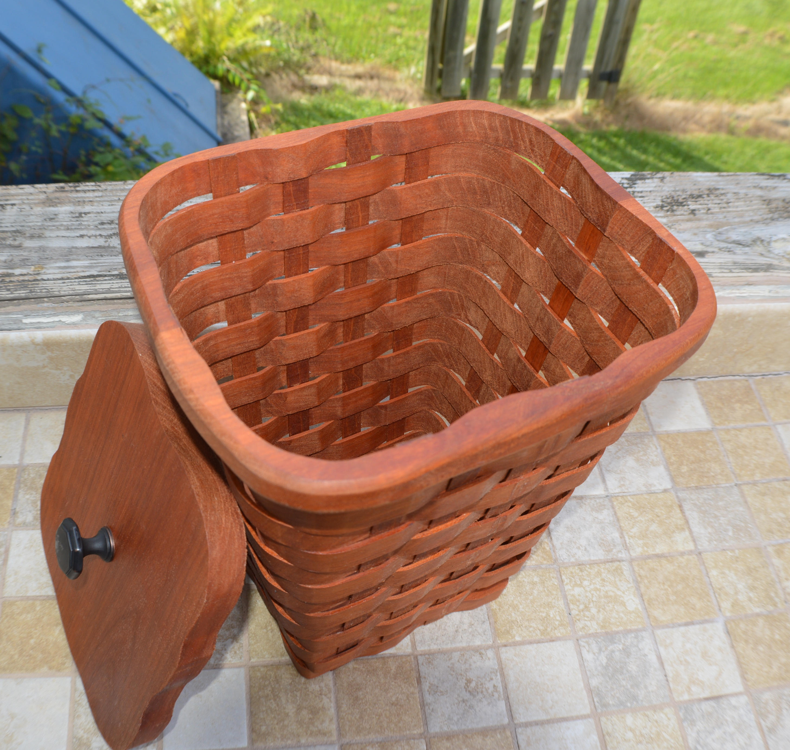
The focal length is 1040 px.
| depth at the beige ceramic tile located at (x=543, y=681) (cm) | 70.8 |
